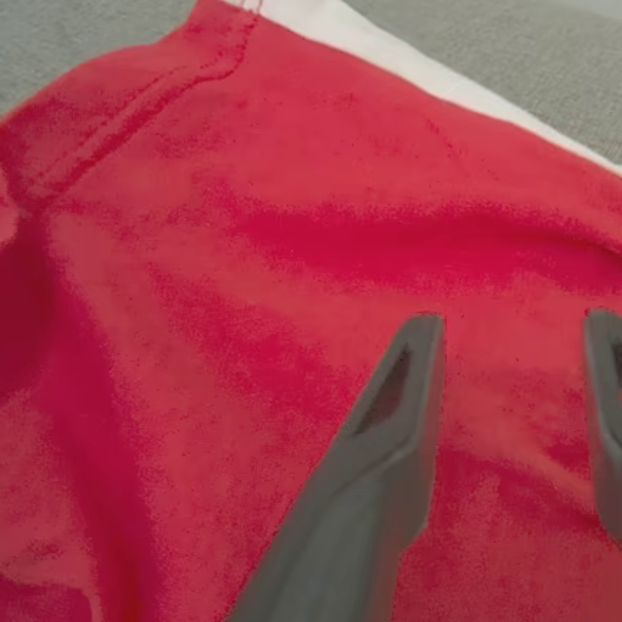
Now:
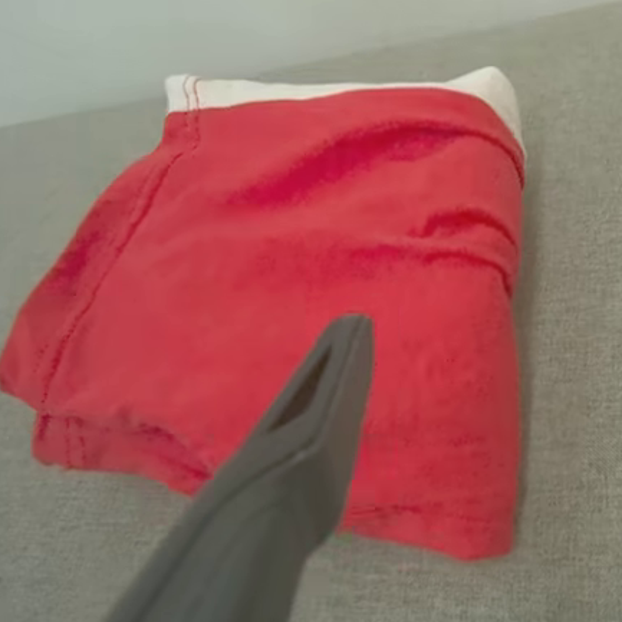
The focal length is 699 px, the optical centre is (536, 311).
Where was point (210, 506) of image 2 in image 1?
on the gripper
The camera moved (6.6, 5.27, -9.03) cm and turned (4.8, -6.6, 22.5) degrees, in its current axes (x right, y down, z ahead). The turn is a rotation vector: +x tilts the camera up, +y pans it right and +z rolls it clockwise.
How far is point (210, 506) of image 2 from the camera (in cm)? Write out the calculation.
In image 1: it moves with the camera, so can't triangulate
Estimated depth ~ 7.4 cm
